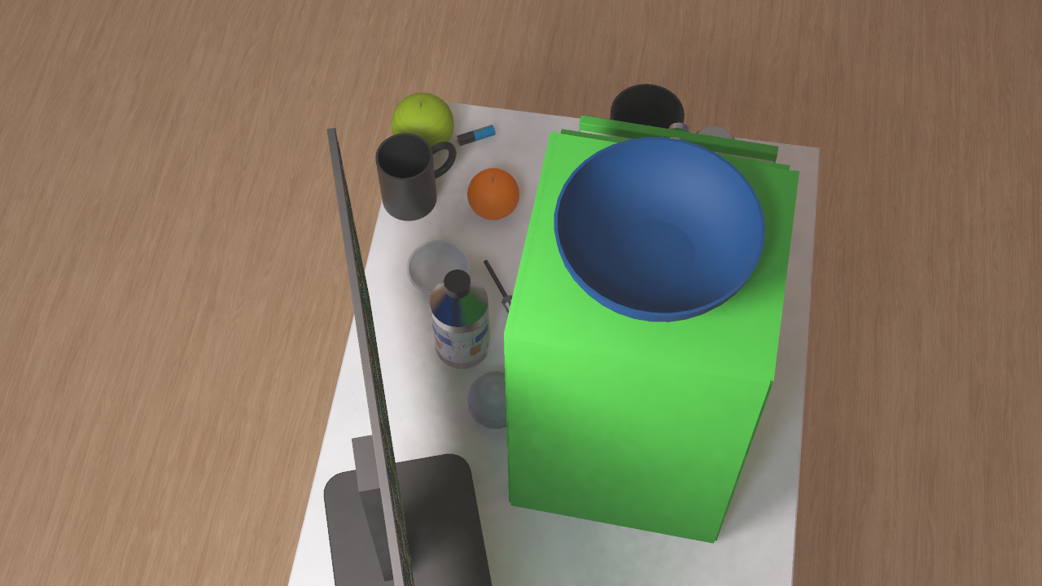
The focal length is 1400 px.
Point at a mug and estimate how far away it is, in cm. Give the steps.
Location: (406, 163)
Endpoints: (401, 220), (419, 137)
Span in the image = √((419 - 401)² + (220 - 137)²) = 85 px
Real span ≈ 10.8 cm
Distance = focal length · real span / span in the image = 1400 · 10.8 / 85 = 177.9 cm
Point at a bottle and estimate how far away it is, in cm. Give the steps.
Location: (460, 320)
Endpoints: (431, 320), (488, 317)
Span in the image = √((488 - 431)² + (320 - 317)²) = 57 px
Real span ≈ 6.5 cm
Distance = focal length · real span / span in the image = 1400 · 6.5 / 57 = 159.6 cm
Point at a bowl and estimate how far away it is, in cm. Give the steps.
Location: (435, 264)
Endpoints: (408, 278), (462, 249)
Span in the image = √((462 - 408)² + (278 - 249)²) = 61 px
Real span ≈ 7.6 cm
Distance = focal length · real span / span in the image = 1400 · 7.6 / 61 = 174.4 cm
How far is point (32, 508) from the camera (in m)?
2.296
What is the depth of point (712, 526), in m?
1.523
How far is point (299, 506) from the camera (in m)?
2.296
